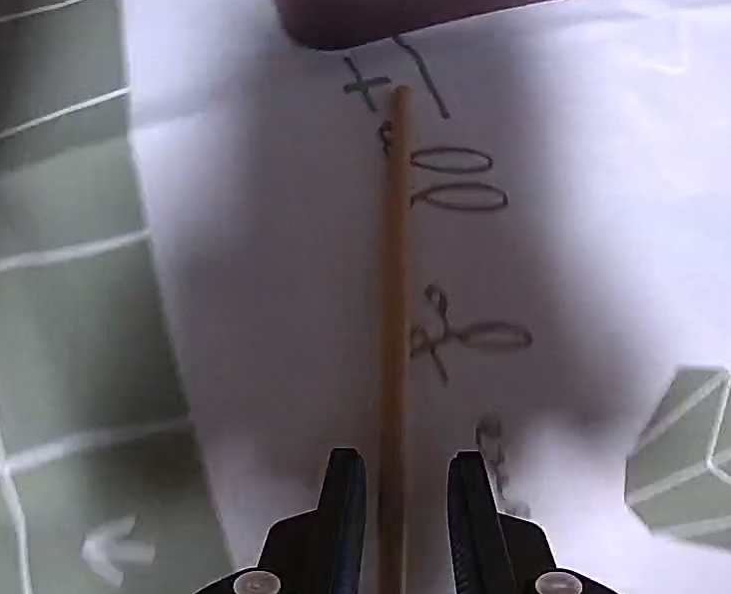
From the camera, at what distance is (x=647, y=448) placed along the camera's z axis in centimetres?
13.1

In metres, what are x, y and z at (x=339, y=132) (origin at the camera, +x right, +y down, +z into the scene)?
(-0.007, -0.042, 0.153)

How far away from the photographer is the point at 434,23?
16.0cm

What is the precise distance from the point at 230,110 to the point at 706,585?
0.17m

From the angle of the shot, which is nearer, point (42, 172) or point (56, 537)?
point (56, 537)

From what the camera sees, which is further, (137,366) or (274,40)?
(274,40)

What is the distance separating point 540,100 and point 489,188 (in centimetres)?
3.1

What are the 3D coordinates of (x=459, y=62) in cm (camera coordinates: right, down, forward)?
(2.5, -6.4, 15.8)

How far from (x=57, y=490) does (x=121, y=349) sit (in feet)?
0.12

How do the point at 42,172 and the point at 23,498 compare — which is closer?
the point at 23,498

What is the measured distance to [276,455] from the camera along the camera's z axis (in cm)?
13.2

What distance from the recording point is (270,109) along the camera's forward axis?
0.16m

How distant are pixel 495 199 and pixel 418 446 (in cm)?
6.3

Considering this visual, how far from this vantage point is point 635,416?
133mm

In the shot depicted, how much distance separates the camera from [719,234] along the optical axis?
14.4 cm

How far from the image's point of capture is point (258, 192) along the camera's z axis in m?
0.15

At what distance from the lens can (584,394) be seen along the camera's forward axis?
13.5 cm

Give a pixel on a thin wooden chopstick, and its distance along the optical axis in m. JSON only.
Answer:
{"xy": [394, 389], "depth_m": 0.137}
